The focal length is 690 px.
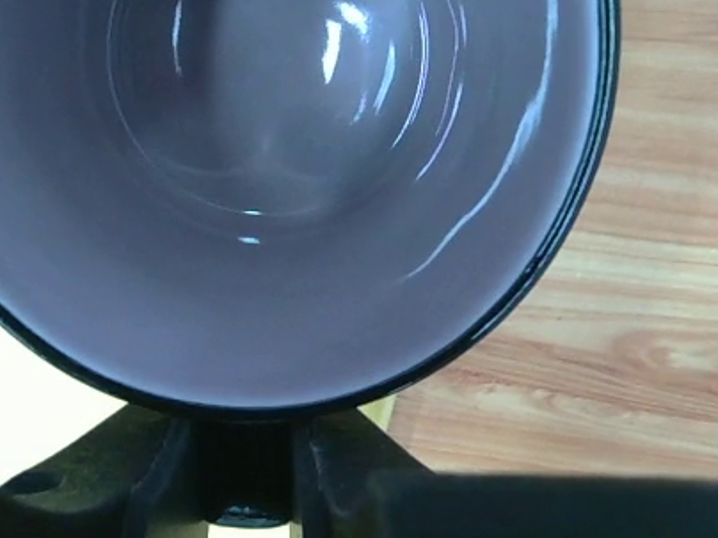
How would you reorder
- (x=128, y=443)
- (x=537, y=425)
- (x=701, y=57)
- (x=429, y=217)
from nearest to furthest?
(x=128, y=443), (x=429, y=217), (x=701, y=57), (x=537, y=425)

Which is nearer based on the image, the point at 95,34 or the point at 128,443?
the point at 128,443

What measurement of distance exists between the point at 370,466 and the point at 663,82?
13.5 centimetres

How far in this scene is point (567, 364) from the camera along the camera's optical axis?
0.195 meters

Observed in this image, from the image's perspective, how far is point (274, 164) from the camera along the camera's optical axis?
0.433 feet

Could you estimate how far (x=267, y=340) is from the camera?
9.6cm

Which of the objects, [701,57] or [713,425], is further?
[713,425]

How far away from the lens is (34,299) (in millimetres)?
85

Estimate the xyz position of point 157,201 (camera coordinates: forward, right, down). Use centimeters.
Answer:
(11.9, -3.6, -1.2)

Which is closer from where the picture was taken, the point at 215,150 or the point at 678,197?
the point at 215,150

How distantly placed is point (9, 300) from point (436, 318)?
0.054m

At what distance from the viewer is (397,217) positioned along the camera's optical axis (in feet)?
0.373

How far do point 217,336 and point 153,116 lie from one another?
5.0 centimetres

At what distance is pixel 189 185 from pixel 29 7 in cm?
4.2

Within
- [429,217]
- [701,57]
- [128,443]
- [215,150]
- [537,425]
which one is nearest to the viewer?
[128,443]

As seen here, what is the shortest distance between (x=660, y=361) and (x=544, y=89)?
0.425ft

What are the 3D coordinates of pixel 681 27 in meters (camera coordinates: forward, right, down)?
(0.170, 0.075, -0.057)

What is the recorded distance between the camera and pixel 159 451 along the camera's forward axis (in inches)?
3.28

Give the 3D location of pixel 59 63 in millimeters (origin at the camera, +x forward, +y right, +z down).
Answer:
(104, -47, -33)

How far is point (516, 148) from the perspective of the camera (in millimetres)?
95

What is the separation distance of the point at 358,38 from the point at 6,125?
6.7 centimetres

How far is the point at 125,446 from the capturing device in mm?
85

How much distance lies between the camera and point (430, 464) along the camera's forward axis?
0.203 metres
